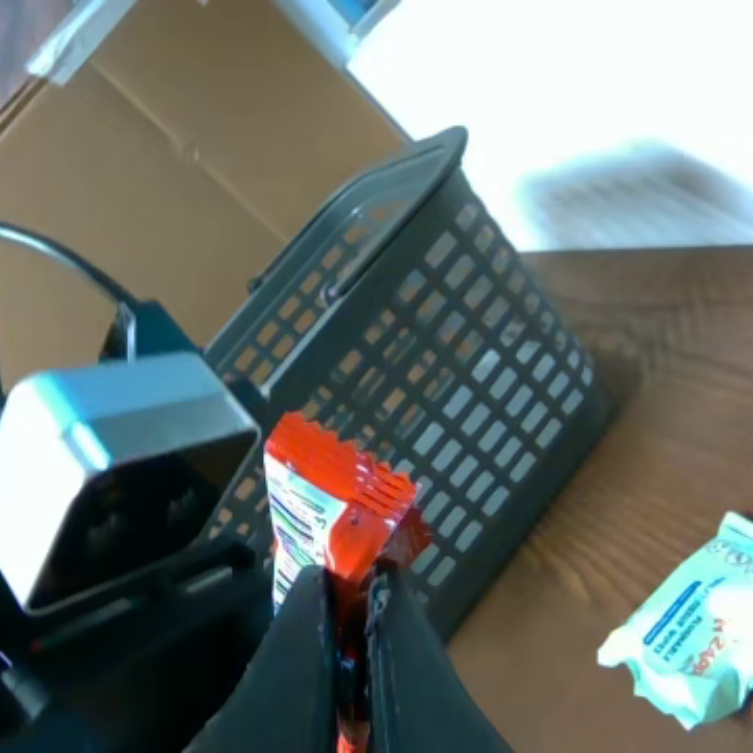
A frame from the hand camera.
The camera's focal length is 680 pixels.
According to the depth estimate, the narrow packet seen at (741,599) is 0.377 metres from the camera.
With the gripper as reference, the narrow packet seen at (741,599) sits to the right.
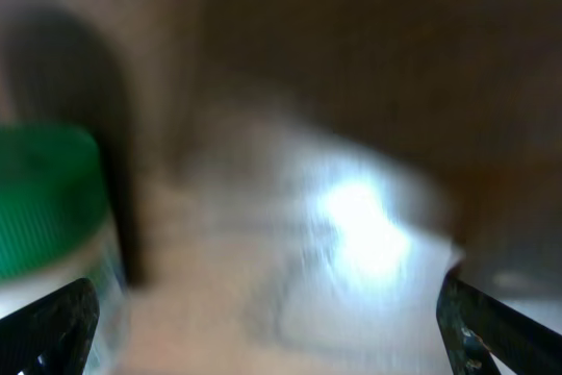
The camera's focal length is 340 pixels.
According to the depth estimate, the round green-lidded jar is 0.084 metres from the camera.
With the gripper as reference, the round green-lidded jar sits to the left.
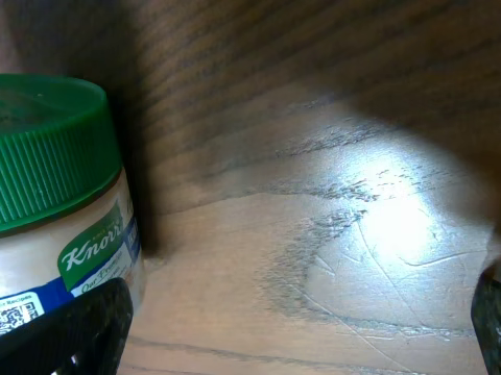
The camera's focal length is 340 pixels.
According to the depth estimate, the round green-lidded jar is 0.085 metres from the camera.
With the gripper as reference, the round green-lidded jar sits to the left.
